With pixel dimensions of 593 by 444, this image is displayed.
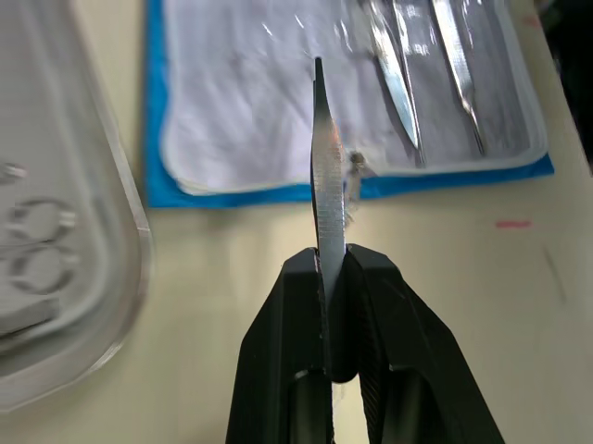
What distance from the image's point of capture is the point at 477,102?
167 millimetres

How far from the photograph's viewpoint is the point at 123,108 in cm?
17.1

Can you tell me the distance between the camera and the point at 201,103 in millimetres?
165

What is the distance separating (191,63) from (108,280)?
104mm

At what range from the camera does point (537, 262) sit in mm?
157

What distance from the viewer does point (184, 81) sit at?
6.59 inches

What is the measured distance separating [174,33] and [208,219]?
92 millimetres

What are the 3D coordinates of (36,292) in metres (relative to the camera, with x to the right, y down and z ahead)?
(-0.113, 0.031, 0.158)

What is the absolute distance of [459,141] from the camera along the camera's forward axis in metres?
0.163

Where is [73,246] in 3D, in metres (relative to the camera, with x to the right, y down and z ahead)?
(-0.097, 0.011, 0.158)

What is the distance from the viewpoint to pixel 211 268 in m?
0.153

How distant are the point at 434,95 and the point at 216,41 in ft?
0.347

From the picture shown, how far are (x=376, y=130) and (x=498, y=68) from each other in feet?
0.224

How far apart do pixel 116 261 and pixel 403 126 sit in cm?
13.7

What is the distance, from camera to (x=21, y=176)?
169mm

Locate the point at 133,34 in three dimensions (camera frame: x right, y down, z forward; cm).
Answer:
(-8.0, -9.2, 17.7)

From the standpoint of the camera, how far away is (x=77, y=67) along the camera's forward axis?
17.5 centimetres

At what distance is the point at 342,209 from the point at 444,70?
120 millimetres
